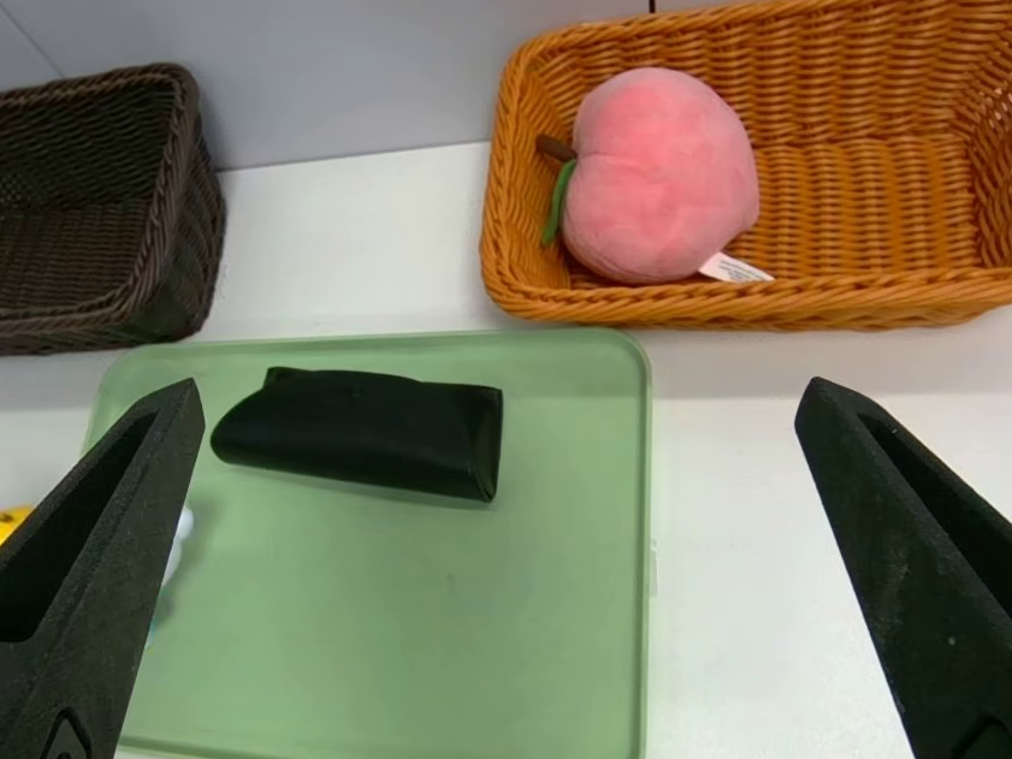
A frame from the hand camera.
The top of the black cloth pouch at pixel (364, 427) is 4.3 cm above the tabletop.
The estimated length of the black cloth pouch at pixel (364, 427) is 16.7 cm.
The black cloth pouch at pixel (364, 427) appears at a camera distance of 45.2 cm.
